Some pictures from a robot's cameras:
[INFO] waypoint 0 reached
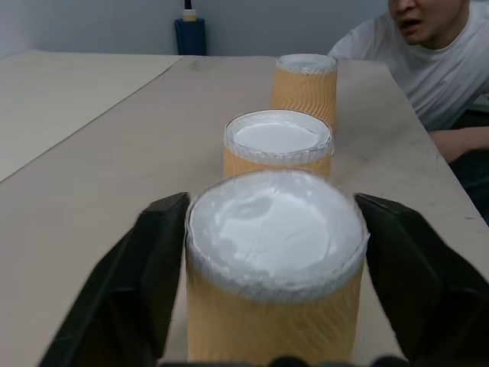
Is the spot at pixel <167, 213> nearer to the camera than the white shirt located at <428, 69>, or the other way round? The spot at pixel <167, 213>
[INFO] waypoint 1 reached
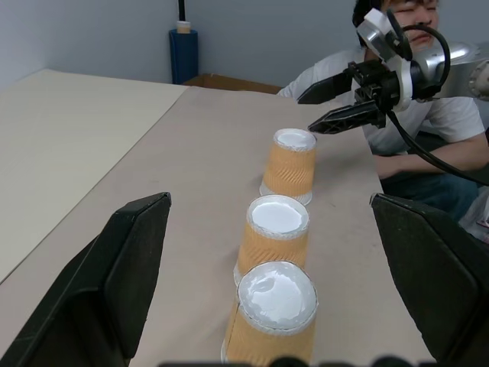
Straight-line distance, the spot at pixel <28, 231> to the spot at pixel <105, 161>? Around 14.8 centimetres
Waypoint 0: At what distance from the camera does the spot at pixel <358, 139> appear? Around 31.7 centimetres
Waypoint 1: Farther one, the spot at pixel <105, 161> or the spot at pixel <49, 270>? The spot at pixel <105, 161>
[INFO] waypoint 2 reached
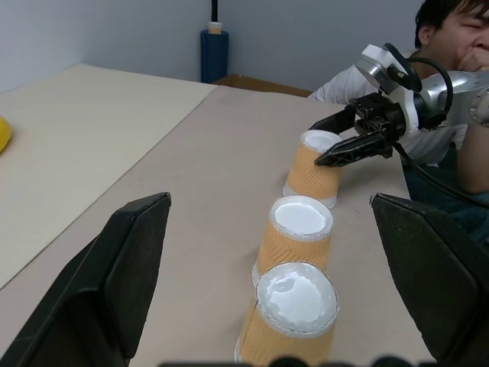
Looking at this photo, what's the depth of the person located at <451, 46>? Around 67.1 centimetres
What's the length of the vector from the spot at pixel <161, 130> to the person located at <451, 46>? Around 67.3 centimetres
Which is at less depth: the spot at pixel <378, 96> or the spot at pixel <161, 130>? The spot at pixel <378, 96>
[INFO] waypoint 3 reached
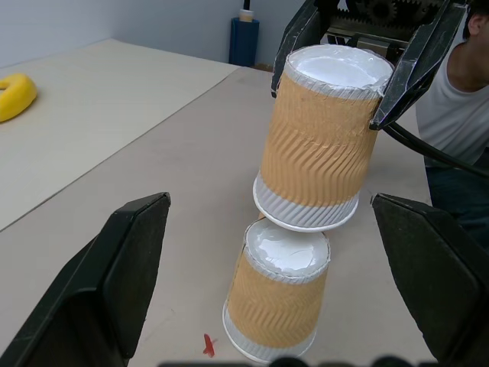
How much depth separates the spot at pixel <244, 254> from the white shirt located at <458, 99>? Around 69.9 centimetres
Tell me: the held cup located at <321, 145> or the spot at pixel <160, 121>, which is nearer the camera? The held cup located at <321, 145>
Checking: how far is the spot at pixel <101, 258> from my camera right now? Around 6.3 centimetres
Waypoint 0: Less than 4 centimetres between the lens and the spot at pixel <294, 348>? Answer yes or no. No
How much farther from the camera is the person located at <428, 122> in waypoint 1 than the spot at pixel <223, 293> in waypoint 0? 77.7 centimetres
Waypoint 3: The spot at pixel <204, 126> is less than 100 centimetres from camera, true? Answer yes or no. Yes
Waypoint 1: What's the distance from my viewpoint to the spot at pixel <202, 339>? Around 24.3 centimetres
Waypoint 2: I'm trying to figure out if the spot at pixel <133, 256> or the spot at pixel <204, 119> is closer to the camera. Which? The spot at pixel <133, 256>
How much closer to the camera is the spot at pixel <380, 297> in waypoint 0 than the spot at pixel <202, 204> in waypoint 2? 29.0 centimetres
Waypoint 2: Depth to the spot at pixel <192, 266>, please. Around 29.5 centimetres
